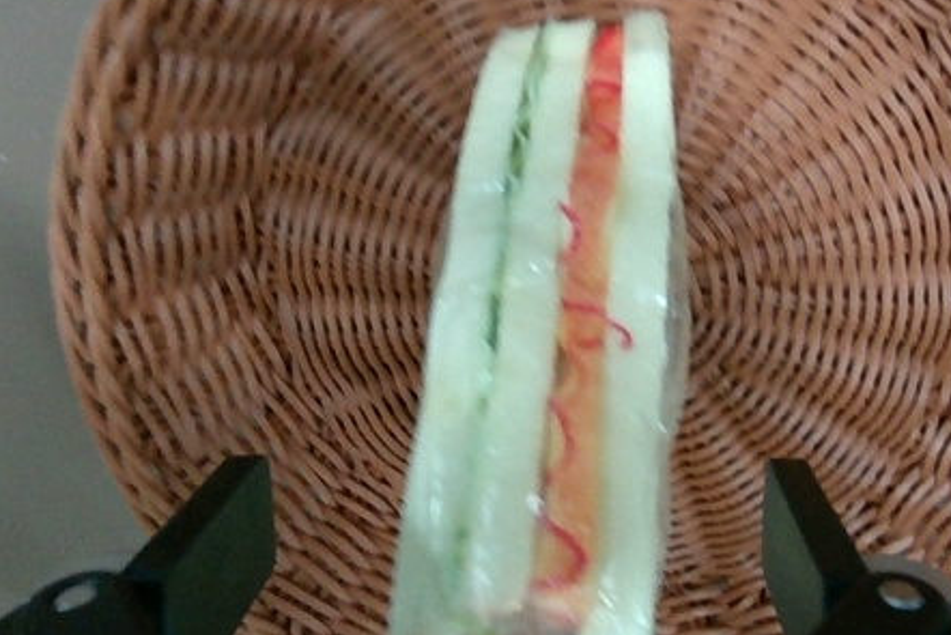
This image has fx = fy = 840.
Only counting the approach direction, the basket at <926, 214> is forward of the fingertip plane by 8.0 cm.
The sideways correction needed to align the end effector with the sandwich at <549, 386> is 0.5 cm right.
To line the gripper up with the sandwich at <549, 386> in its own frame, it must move 1.5 cm up.
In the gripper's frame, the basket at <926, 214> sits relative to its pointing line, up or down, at 3.6 cm up.
